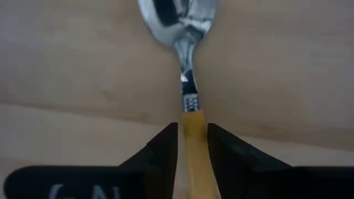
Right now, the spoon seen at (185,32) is 5.9 cm from the gripper tips.
